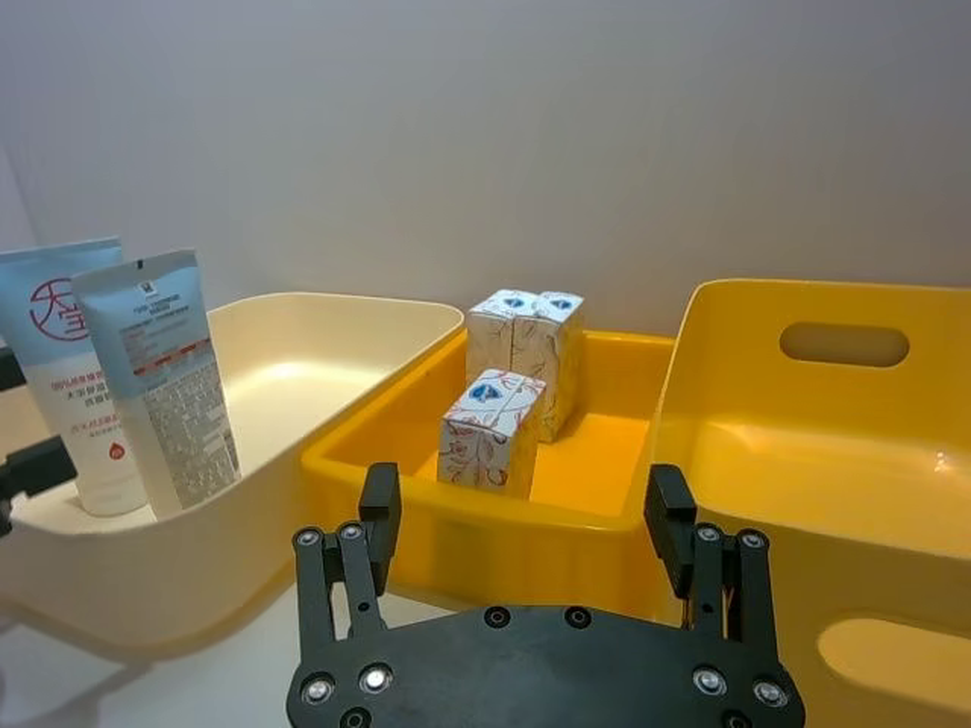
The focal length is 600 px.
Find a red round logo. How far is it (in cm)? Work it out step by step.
Location: (55, 311)
Edges: (45, 282), (64, 341)
Size in the image = sqrt((64 - 45)**2 + (341 - 282)**2) = 62 px
Actual size ~ 3.6 cm
Depth = focal length * actual size / size in the image = 600 * 3.6 / 62 = 34.8 cm
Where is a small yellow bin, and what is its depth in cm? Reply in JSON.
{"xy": [813, 423], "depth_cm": 43.5}
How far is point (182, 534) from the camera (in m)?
0.264
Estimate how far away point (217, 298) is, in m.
0.651
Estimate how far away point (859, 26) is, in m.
0.355
